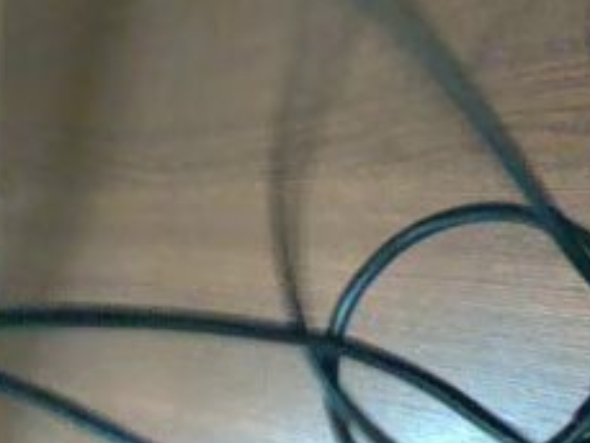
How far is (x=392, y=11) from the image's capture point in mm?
477

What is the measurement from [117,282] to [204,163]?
0.163 metres

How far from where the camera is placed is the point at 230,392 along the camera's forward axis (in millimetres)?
596

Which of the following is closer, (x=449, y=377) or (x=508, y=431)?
(x=508, y=431)

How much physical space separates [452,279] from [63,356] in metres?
0.510

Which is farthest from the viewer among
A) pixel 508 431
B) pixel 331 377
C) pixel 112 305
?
pixel 112 305

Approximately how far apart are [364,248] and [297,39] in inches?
6.00

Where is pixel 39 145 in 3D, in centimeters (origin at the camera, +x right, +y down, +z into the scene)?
(-24.0, -7.3, 90.3)

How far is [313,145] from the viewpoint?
0.532 meters

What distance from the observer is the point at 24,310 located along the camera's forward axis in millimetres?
918

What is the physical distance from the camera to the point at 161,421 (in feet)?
2.210

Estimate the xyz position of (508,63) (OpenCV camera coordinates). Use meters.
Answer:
(0.105, -0.078, 0.402)

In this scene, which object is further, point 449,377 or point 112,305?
point 112,305

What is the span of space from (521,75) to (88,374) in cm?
52.5

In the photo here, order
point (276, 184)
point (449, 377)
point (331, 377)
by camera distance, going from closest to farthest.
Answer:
point (449, 377) < point (331, 377) < point (276, 184)

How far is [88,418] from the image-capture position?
2.564 feet

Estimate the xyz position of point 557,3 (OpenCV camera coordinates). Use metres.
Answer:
(0.122, -0.103, 0.379)

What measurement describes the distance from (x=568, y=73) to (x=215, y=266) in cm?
32.2

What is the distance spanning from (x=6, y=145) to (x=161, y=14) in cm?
34.7

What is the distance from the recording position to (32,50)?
93.5cm

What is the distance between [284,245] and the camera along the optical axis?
552mm

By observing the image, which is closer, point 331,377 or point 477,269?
point 477,269

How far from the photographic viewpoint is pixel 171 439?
66.0 cm
